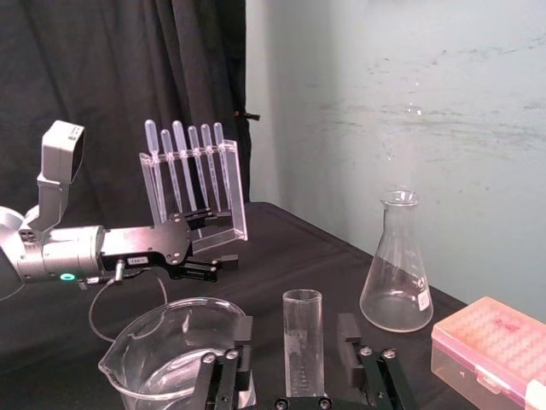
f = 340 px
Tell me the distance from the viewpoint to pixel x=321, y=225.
118.5 cm, roughly.
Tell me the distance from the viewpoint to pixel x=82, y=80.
103.8 cm, roughly.
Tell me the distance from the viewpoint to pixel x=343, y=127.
95.3 cm, roughly.
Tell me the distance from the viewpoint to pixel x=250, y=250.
62.0 cm, roughly.
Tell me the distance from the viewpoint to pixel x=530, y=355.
27.2 cm, roughly.
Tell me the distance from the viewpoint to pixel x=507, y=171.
58.7 cm, roughly.
